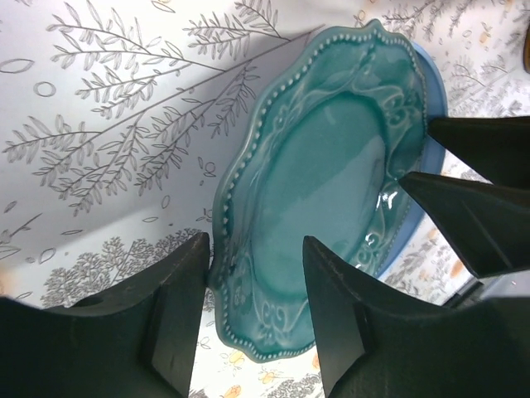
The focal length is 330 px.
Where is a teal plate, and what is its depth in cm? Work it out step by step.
Position in the image: (337, 128)
Edge pixels: (245, 352), (388, 33)
Apparent size = sqrt((388 - 245)**2 + (352 - 33)**2) = 350 px
True size ~ 18.1 cm
Depth = focal length * true size / apparent size = 330 * 18.1 / 350 = 17.1 cm
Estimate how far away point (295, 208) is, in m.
0.189
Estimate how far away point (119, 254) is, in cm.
16.9
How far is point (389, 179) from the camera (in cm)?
24.6
